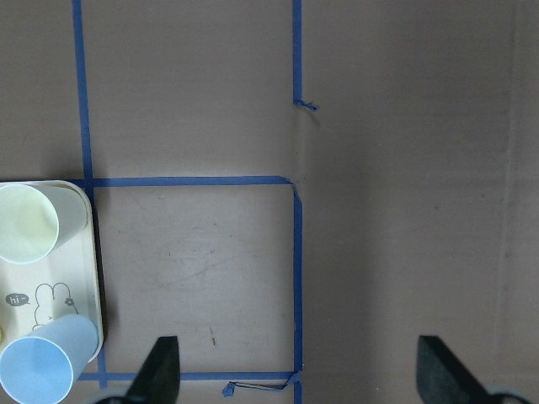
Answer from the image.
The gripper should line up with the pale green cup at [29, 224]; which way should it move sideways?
left

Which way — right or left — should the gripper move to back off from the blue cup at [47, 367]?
right

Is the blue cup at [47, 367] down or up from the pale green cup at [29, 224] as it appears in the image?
down

